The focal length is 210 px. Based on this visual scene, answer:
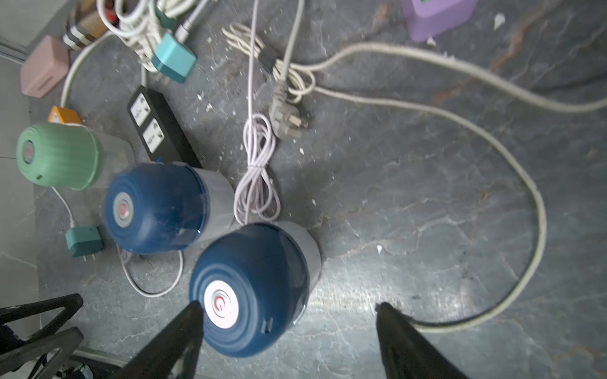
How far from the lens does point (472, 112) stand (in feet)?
0.606

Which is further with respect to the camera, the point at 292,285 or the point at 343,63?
the point at 343,63

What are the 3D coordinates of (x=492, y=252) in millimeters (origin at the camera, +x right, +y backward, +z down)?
(169, -179, 49)

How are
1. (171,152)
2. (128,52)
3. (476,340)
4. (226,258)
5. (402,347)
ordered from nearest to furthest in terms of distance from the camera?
(402,347) → (226,258) → (476,340) → (171,152) → (128,52)

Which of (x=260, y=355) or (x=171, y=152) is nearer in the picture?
(x=260, y=355)

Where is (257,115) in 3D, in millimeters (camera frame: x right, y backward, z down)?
(-40, -241, -79)

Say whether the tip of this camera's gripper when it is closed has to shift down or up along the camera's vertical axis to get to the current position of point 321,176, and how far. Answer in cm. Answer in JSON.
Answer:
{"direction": "up", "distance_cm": 6.5}

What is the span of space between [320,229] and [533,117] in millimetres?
200

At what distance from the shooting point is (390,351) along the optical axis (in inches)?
3.21

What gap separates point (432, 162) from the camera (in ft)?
0.644

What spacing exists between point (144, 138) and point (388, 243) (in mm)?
354

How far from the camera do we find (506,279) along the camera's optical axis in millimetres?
175

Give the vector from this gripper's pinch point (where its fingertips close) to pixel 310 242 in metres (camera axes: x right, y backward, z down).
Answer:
(0.018, -0.127, 0.001)

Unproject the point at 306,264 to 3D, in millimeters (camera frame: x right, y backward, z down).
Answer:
(12, -185, 61)

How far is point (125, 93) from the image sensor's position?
15.13 inches

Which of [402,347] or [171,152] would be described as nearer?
[402,347]

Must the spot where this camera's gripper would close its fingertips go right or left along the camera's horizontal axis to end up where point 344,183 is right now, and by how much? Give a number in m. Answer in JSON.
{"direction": "right", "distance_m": 0.055}

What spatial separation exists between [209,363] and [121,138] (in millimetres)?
383

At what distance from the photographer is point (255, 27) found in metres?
0.273

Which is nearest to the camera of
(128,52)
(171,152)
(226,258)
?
(226,258)

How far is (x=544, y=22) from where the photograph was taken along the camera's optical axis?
16.7 centimetres

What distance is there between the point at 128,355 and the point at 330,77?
0.530 meters

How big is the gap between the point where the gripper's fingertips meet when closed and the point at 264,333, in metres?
0.064

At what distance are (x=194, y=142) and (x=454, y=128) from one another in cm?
32.0

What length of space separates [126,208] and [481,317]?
1.059 feet

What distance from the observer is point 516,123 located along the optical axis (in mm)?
174

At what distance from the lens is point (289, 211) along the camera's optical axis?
0.833 ft
